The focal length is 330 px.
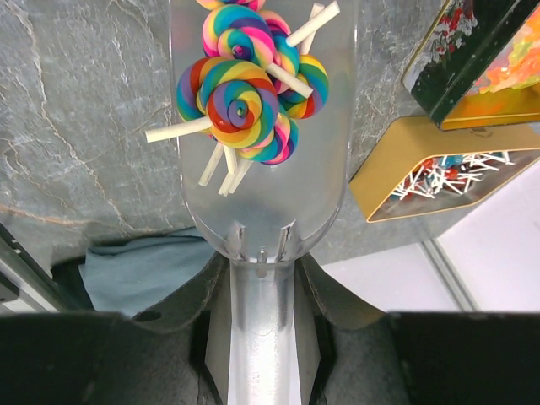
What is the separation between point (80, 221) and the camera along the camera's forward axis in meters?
0.295

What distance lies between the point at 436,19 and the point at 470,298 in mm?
642

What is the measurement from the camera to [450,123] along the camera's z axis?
259 mm

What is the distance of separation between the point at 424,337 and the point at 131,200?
294mm

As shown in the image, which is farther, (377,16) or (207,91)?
(377,16)

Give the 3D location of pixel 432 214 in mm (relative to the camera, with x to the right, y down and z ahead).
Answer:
(293, 20, 586)

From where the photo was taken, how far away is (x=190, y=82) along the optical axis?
0.100 m

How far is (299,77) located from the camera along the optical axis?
0.350 ft

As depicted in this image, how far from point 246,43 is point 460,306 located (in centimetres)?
76.3

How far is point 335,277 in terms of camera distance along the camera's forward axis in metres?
0.653

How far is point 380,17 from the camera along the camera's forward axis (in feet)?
0.699

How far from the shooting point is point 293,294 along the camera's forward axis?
0.123m

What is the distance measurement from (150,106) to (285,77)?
0.144 meters

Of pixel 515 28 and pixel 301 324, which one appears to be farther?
pixel 515 28

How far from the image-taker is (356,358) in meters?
0.048

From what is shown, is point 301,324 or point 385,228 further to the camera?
point 385,228

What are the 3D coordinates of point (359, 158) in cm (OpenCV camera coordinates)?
(9.6, -4.8, 35.0)
